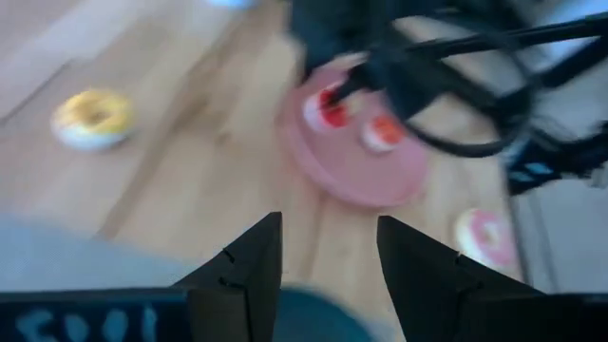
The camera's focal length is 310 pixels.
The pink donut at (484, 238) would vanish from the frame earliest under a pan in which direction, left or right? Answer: left
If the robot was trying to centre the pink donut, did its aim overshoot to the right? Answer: no
